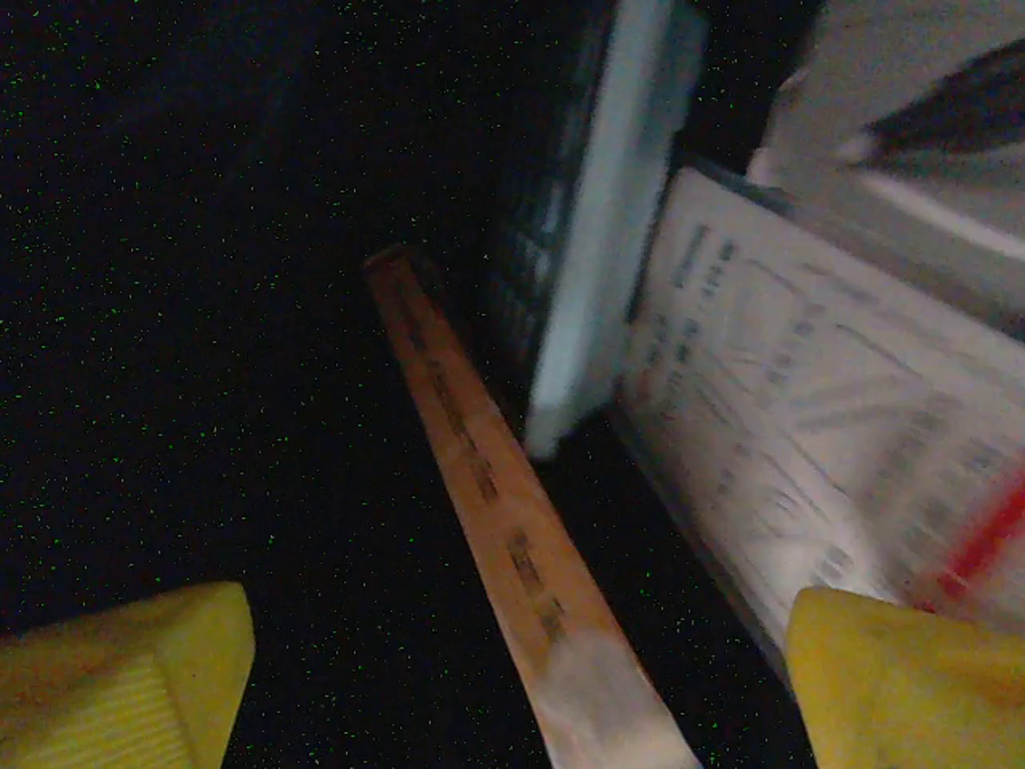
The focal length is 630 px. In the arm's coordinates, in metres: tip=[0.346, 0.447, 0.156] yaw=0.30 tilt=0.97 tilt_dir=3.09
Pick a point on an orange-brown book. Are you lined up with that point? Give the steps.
Orange-brown book: pixel (489, 537)
Where the gripper would land if it went straight down: (585, 589)
Gap right in the image ≈ -0.023 m
Gap up in the image ≈ 0.002 m
Image right, in the arm's axes = (cos(yaw), sin(yaw)) = (cos(0.30), sin(0.30)) = (0.955, 0.296)
Image up, in the arm's axes = (-sin(yaw), cos(yaw)) = (-0.296, 0.955)
Move = gap right × image right + gap up × image up = -0.023 × (0.955, 0.296) + 0.002 × (-0.296, 0.955) = (-0.023, -0.005) m
New position = tip + move = (0.346, 0.447) + (-0.023, -0.005) = (0.323, 0.442) m
Length of the move = √((-0.023)² + (-0.005)²) = 0.024 m
Lined up (within 0.02 m)? 0.024 ≥ 0.02, so no
